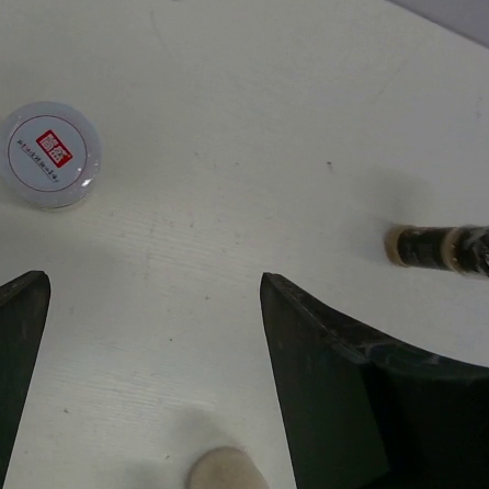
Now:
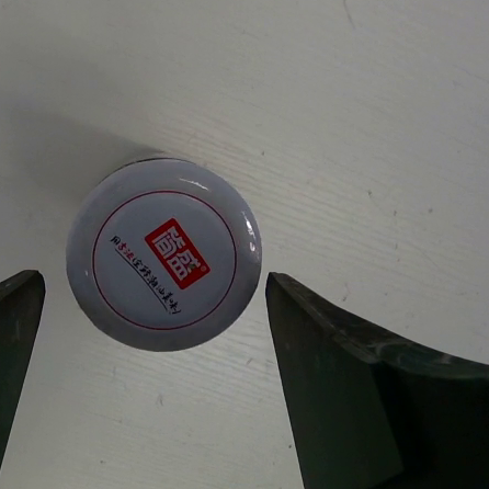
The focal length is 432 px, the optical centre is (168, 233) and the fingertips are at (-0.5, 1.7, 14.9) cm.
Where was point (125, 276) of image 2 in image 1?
[26, 163]
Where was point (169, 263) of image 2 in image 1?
[50, 153]
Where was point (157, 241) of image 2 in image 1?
[42, 142]
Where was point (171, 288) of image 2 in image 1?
[52, 167]
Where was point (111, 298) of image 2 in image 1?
[20, 176]
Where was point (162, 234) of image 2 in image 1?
[45, 138]
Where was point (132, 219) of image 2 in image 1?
[27, 130]
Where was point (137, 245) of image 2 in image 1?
[32, 144]
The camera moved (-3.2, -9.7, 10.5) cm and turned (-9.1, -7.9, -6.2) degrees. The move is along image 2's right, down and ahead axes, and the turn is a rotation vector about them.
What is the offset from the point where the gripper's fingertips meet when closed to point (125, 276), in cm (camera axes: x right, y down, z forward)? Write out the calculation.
In image 1: (26, 163)
Lens distortion: small
Without the rotation = (26, 163) rotated by (9.1, 7.9, 6.2) degrees = (97, 82)
Parallax in y = 82 - 276 = -194 px
Pixels from centre = 82 - 233 = -151 px
Depth = (focal length · move down - pixels from centre · move ahead) / parallax = (432 · (-9.7) - (-151) · 10.5) / (-194) = (-4190.4 - (-1585.5)) / (-194) = -2604.9 / (-194) = 13.4 cm
Right of the camera = (x - centre x) · depth / focal length = (125 - 168) · 13.4 / 432 = -1.3 cm
Down from the camera = (y - centre y) · depth / focal length = (276 - 233) · 13.4 / 432 = 1.3 cm
From the fingertips = (right, down, depth) - fingertips = (-1.3, 1.3, 13.4) - (-0.5, 1.7, 14.9) = (-0.8, -0.4, -1.5) cm
Is that point where the fingertips would close? maybe
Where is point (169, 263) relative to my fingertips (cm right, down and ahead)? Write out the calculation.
In image 1: (50, 153)
Lens distortion: small
Without the rotation = (50, 153) rotated by (9.1, 7.9, 6.2) degrees = (121, 73)
Parallax in y = 73 - 263 = -190 px
Pixels from centre = 73 - 233 = -160 px
Depth = (focal length · move down - pixels from centre · move ahead) / parallax = (432 · (-9.7) - (-160) · 10.5) / (-190) = (-4190.4 - (-1680)) / (-190) = -2510.4 / (-190) = 13.2 cm
Right of the camera = (x - centre x) · depth / focal length = (169 - 168) · 13.2 / 432 = 0.0 cm
Down from the camera = (y - centre y) · depth / focal length = (263 - 233) · 13.2 / 432 = 0.9 cm
From the fingertips = (right, down, depth) - fingertips = (0.0, 0.9, 13.2) - (-0.5, 1.7, 14.9) = (0.5, -0.8, -1.7) cm
Is that point where the fingertips would close? no
